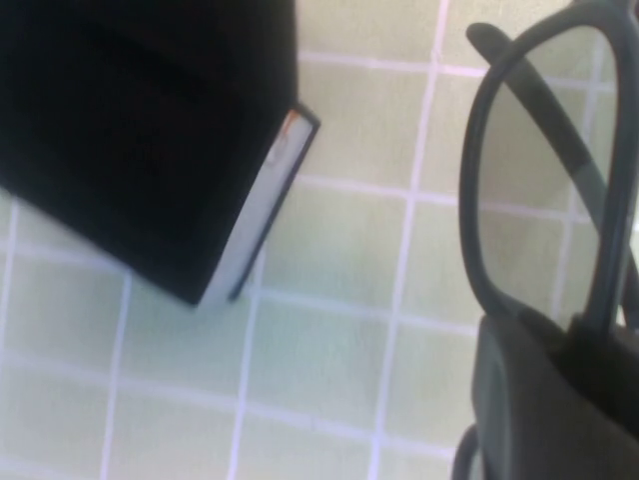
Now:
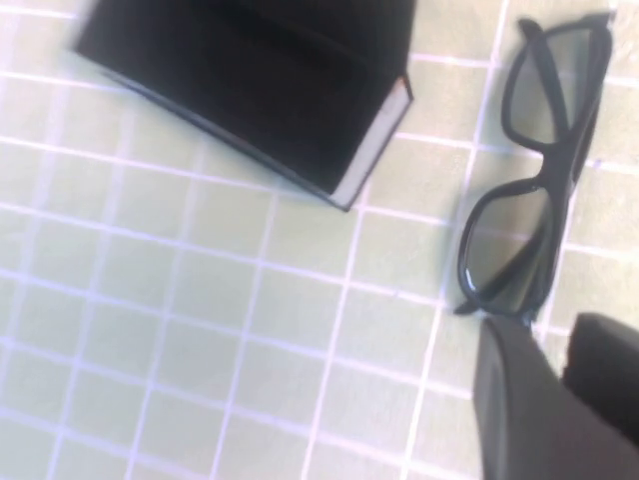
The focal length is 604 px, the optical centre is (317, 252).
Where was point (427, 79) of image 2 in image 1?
[336, 93]
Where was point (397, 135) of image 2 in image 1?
[301, 179]
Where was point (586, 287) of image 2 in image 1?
hidden
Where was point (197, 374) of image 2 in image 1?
out of view
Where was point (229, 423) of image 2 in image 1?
out of view
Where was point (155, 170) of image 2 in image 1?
out of view
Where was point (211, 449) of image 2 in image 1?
out of view
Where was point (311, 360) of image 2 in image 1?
out of view
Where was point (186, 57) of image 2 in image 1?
out of view
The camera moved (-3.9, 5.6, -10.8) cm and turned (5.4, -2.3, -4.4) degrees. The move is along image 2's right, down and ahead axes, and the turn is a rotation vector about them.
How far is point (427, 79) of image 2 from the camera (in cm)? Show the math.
In image 1: (336, 93)
Lens distortion: small
With the camera's turn undone = (336, 93) rotated by (-5.4, 2.3, 4.4) degrees = (369, 155)
Disparity in y = 155 - 79 = 76 px
Pixels from centre = 155 - 252 = -97 px
Depth = (focal length * move down - pixels from centre * move ahead) / disparity = (604 * 5.6 - (-97) * (-10.8)) / 76 = (3382.4 - 1047.6) / 76 = 2334.8 / 76 = 30.7 cm
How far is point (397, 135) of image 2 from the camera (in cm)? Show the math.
In image 1: (301, 179)
Lens distortion: small
With the camera's turn undone = (301, 179) rotated by (-5.4, 2.3, 4.4) degrees = (329, 236)
Disparity in y = 236 - 135 = 101 px
Pixels from centre = 236 - 252 = -16 px
Depth = (focal length * move down - pixels from centre * move ahead) / disparity = (604 * 5.6 - (-16) * (-10.8)) / 101 = (3382.4 - 172.8) / 101 = 3209.6 / 101 = 31.8 cm
